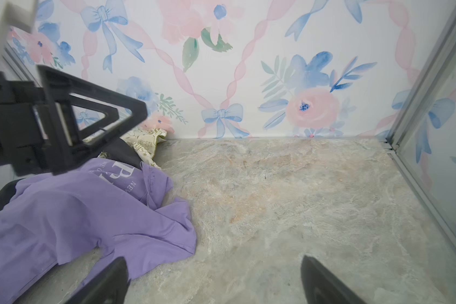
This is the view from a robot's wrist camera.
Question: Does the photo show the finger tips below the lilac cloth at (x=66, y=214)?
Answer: yes

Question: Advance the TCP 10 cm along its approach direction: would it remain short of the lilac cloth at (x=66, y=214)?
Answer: yes

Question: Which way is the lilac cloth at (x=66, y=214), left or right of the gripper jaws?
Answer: left

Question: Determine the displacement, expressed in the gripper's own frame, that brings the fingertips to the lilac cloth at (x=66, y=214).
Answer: left: 26.3 cm, down: 13.8 cm, forward: 19.4 cm

